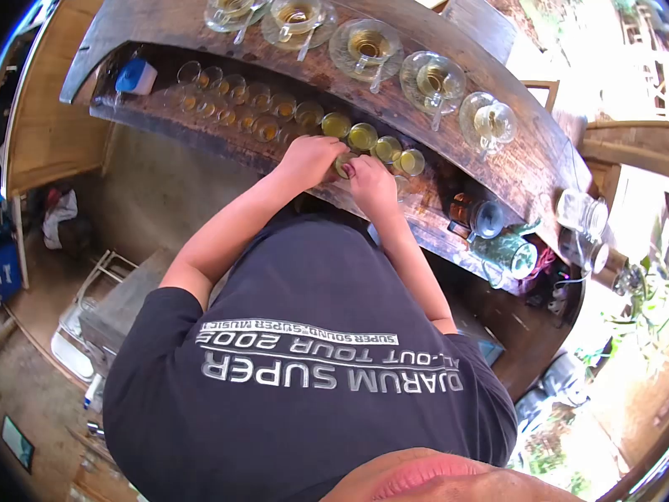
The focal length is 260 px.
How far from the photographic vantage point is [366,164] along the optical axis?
463mm

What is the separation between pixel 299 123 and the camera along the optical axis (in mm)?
523

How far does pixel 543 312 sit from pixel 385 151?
40.75 inches

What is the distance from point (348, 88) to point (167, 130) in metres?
0.47

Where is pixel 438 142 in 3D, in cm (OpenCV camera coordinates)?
(20.8, -22.0, 45.8)

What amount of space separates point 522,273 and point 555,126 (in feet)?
2.00

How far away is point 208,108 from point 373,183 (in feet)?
1.49

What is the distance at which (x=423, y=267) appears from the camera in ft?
1.58

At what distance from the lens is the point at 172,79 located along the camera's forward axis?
461mm

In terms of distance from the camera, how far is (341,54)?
1.247 feet

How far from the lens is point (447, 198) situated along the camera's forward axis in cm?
66.5

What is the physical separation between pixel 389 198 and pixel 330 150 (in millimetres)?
143

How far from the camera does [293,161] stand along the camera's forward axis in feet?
1.49

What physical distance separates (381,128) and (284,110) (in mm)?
239

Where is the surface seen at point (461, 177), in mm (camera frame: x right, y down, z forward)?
(358, -210, 653)

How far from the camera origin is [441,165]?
62.6 cm

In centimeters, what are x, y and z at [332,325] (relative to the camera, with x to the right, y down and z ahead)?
(-0.3, 7.7, 26.1)

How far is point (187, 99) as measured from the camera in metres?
0.49
